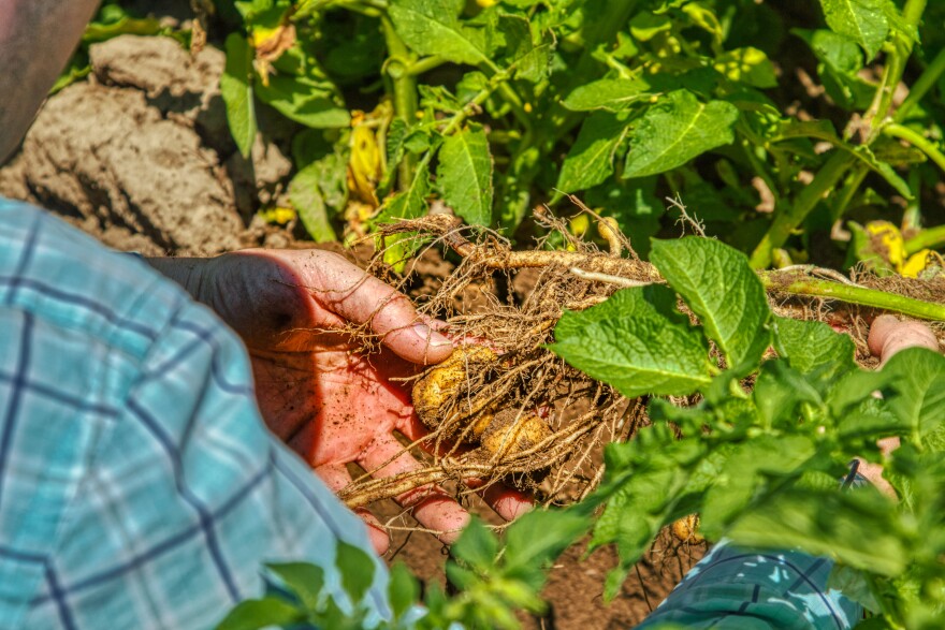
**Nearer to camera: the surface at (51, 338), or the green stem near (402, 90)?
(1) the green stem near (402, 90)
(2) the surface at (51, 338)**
(2)

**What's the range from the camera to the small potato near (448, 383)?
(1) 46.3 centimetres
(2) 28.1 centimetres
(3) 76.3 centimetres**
(3)

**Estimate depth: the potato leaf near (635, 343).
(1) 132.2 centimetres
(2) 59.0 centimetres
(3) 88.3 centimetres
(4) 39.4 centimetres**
(2)

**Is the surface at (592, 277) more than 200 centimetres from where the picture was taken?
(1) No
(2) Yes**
(1)

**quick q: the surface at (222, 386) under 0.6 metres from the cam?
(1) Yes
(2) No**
(1)

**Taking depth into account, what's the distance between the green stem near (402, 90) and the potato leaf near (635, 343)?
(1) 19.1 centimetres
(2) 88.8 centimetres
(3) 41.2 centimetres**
(3)

